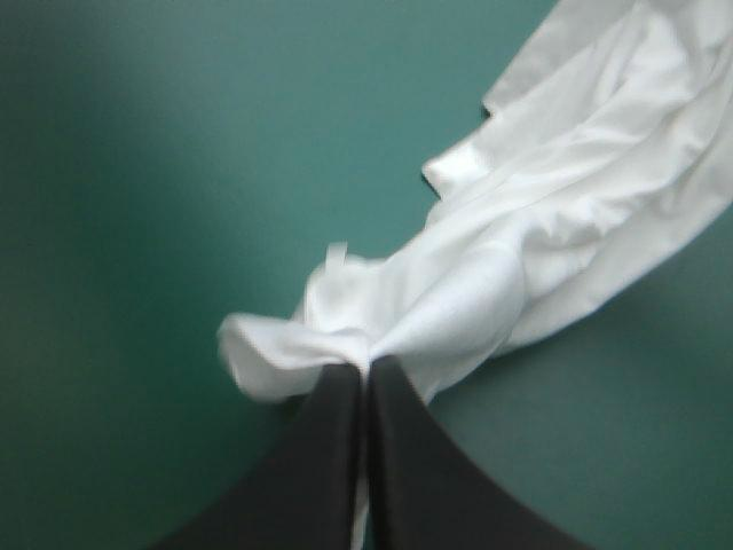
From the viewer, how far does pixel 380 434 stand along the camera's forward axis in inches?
3.46

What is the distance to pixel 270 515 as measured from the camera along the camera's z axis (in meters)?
0.07

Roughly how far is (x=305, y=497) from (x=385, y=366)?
0.143 feet

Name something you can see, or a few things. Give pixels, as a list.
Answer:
- T-shirt (540,219)

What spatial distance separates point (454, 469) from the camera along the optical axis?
0.250 feet

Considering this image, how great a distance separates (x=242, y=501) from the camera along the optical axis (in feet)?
0.23

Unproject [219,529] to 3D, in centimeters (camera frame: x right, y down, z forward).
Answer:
(-1.5, 3.1, 6.2)

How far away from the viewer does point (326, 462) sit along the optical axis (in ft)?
0.25

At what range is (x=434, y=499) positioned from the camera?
0.07 metres

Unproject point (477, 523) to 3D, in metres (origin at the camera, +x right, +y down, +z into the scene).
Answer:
(0.013, 0.030, 0.063)

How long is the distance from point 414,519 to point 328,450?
20 millimetres

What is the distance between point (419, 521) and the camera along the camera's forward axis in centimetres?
6.3

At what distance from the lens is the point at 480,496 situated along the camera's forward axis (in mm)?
70
